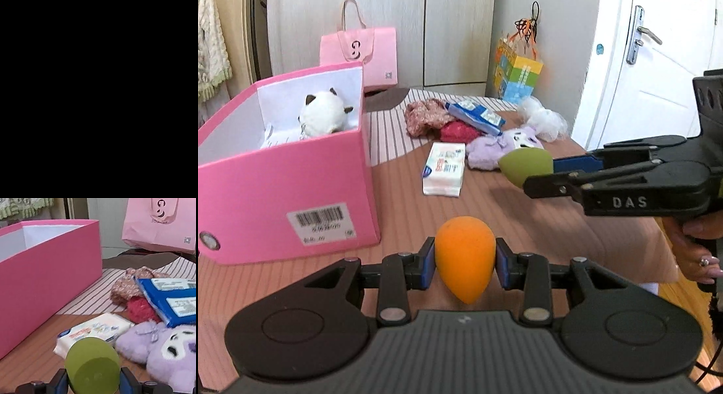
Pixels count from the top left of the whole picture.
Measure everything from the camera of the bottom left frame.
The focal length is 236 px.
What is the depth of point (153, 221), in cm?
87.7
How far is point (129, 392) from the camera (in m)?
0.11
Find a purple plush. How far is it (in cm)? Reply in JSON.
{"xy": [173, 351], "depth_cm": 20.7}
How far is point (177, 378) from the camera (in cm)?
18.4
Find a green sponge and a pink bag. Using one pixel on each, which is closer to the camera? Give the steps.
Green sponge: pixel (92, 373), depth ≈ 13.0 cm
Pink bag: pixel (162, 218), depth ≈ 85.8 cm
Comparison: 13.0 < 85.8
Closer: green sponge
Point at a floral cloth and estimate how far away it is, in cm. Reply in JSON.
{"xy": [125, 283], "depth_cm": 32.6}
